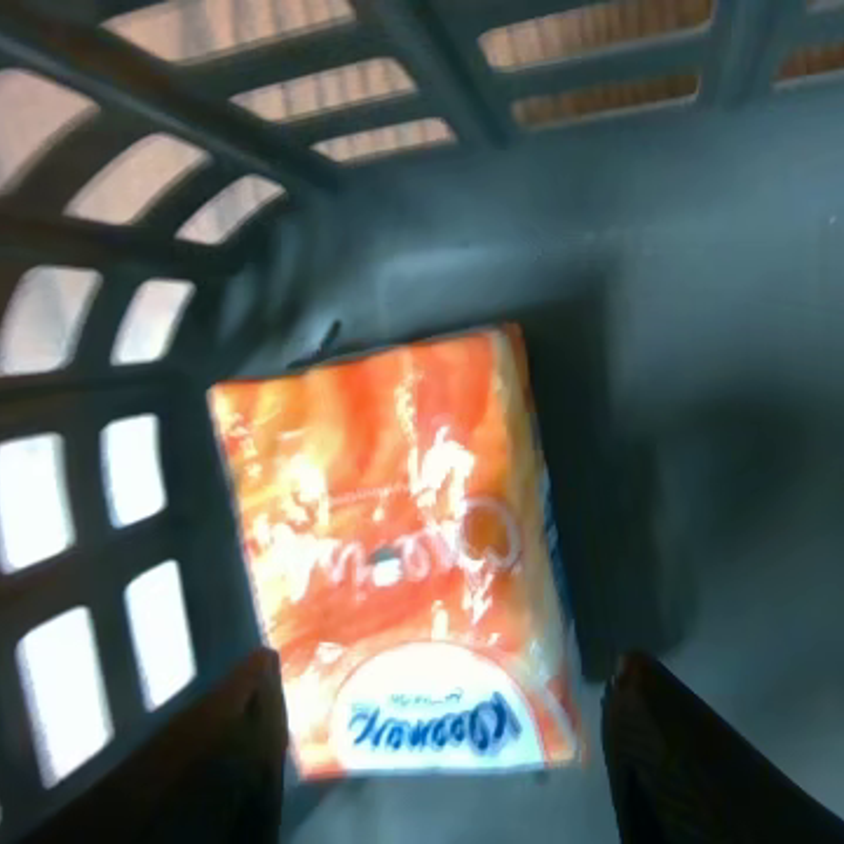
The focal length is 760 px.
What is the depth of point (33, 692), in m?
0.118
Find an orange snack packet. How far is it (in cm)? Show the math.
Position in the image: (388, 470)
Endpoints: (362, 359), (439, 769)
Apparent span = sqrt((439 - 362)^2 + (769 - 359)^2) = 417 px
True span ≈ 7.0 cm
Depth = focal length * true span / apparent span = 760 * 7.0 / 417 = 12.8 cm
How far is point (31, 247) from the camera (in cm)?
10.2
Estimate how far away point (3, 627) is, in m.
0.113
